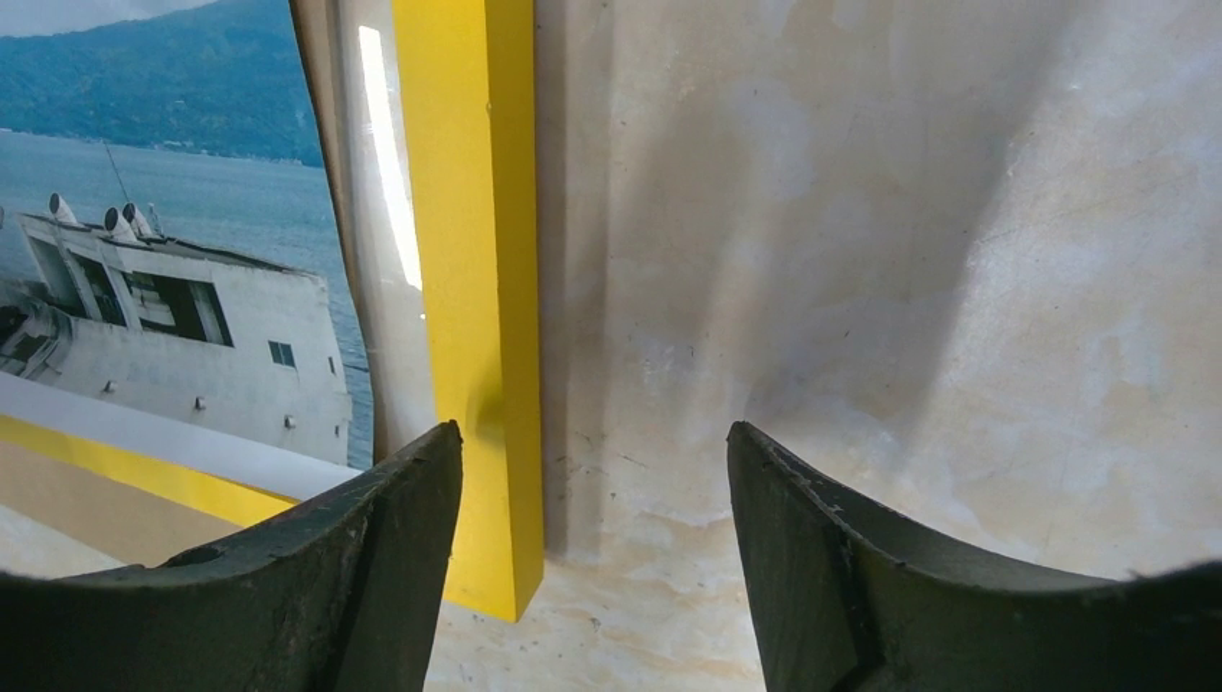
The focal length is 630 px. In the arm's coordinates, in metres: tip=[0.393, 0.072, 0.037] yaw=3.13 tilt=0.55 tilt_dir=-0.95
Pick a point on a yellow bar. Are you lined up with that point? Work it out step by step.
Yellow bar: at (464, 39)
Where the gripper would land: (621, 398)
Error right in the picture ≈ -0.025 m
Error up in the picture ≈ 0.085 m
Picture right, in the arm's axes = (cos(yaw), sin(yaw)) = (cos(3.13), sin(3.13)) = (-1.000, 0.012)
Picture up, in the arm's axes = (-sin(yaw), cos(yaw)) = (-0.012, -1.000)
Move = error right × picture right + error up × picture up = -0.025 × (-1.000, 0.012) + 0.085 × (-0.012, -1.000) = (0.024, -0.085) m
New position = tip + move = (0.393, 0.072) + (0.024, -0.085) = (0.417, -0.013) m
Distance to move = √(0.024² + (-0.085)²) = 0.088 m
Lined up (within 0.02 m)? 0.088 ≥ 0.02, so no
